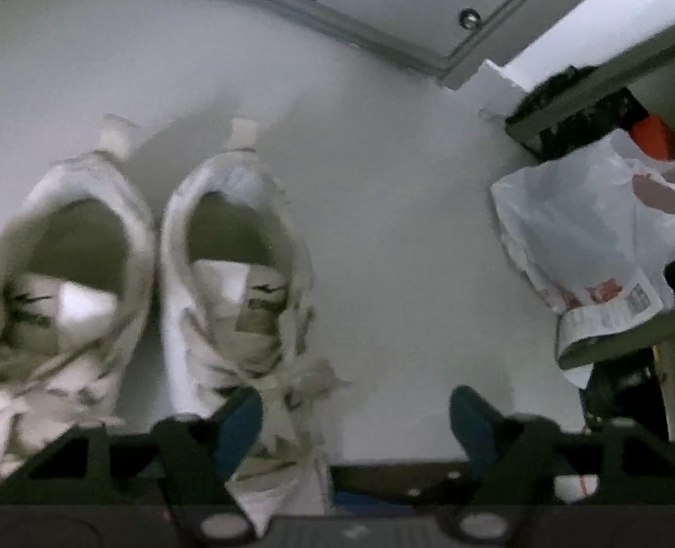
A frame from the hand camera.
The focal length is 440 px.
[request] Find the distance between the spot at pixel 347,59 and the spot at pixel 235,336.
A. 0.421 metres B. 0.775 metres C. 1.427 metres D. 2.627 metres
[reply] A. 0.421 metres
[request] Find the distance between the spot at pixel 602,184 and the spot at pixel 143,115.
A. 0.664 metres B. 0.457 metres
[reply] B. 0.457 metres
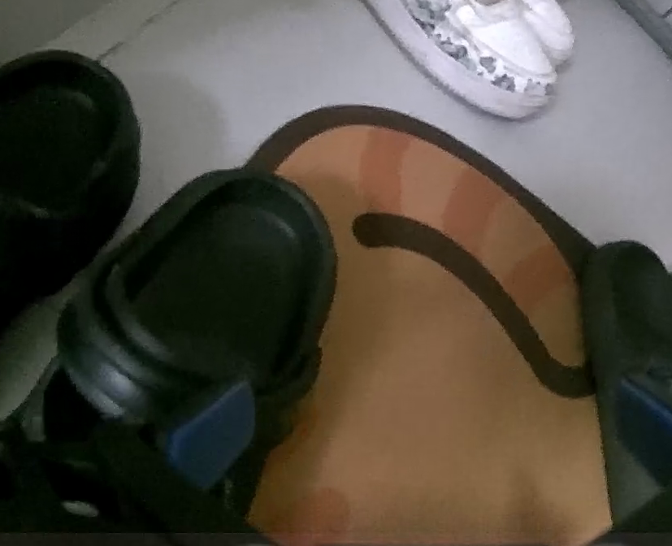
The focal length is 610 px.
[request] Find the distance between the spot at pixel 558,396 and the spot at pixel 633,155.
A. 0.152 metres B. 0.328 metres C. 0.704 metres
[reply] B. 0.328 metres
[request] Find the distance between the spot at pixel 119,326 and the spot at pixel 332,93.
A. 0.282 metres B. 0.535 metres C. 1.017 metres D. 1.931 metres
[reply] A. 0.282 metres
